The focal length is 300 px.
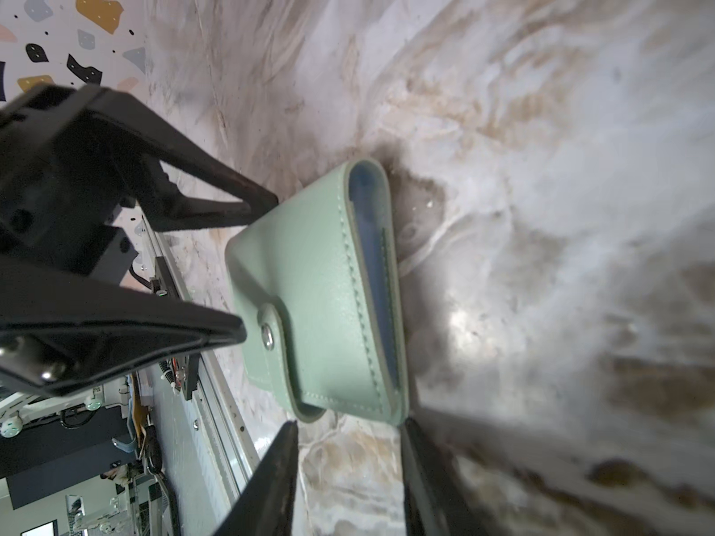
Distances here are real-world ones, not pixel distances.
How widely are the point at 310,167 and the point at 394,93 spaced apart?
49mm

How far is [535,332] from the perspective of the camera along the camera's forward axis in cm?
6.6

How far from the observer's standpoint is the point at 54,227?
111 mm

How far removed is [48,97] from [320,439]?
0.585 ft

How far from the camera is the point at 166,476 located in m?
0.551

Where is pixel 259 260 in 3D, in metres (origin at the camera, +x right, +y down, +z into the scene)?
(-0.040, -0.003, 0.121)

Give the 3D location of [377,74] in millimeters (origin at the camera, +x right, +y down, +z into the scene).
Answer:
(6, -57, 95)

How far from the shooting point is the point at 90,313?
8.6cm

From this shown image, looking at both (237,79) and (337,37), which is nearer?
(337,37)

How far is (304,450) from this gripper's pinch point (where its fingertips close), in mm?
69

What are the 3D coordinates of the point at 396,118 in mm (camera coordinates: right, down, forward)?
(12, -42, 90)

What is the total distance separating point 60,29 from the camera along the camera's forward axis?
0.409 m

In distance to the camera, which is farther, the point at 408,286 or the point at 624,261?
the point at 408,286

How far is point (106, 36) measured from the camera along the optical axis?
17.21 inches

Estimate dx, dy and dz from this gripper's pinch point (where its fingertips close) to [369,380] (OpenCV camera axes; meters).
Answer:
(0.007, -0.020, -0.012)

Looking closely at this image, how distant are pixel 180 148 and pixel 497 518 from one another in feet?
0.531

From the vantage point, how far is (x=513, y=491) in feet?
0.239

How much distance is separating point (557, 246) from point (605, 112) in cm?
2.4

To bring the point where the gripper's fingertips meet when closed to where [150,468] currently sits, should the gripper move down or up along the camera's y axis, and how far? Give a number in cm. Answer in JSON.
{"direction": "down", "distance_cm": 30.8}

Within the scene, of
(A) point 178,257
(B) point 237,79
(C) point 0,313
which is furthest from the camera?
(A) point 178,257

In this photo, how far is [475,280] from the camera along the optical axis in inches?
2.98

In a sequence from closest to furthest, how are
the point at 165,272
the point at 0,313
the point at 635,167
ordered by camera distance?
the point at 635,167 → the point at 0,313 → the point at 165,272

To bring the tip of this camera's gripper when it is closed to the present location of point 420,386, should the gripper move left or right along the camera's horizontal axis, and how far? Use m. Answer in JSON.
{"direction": "right", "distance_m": 0.022}

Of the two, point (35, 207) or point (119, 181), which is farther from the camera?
point (119, 181)

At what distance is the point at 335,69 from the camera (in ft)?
0.361

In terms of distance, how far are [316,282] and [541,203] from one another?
6.2 cm

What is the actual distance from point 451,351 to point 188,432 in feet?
1.302
